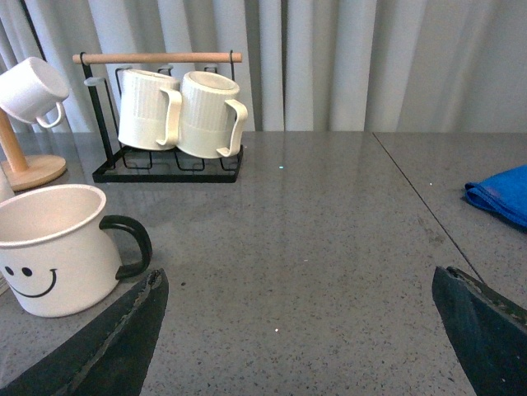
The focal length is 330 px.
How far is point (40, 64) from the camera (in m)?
0.471
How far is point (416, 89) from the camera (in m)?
0.679
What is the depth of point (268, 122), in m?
0.718
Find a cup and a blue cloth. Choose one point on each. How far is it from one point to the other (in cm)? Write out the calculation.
Cup: at (54, 250), depth: about 24.9 cm
Blue cloth: at (502, 195), depth: about 40.8 cm
Difference in the image plane: about 46.2 cm
Depth difference = 40.8 - 24.9 = 15.9 cm
Straight-line distance = sqrt(difference in the image plane^2 + depth difference^2) = sqrt(46.2^2 + 15.9^2) = 48.9 cm
